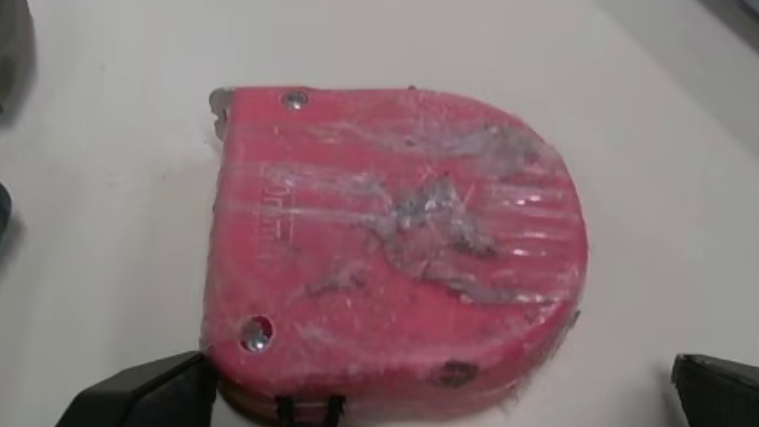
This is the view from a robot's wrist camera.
Query: Quick one: depth of the tape measure, in cm? Round it. Answer in JSON.
Result: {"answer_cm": 10}
Query: How far should the jaws open to grab the tape measure, in cm? Round it. Answer in JSON.
Result: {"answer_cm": 5}
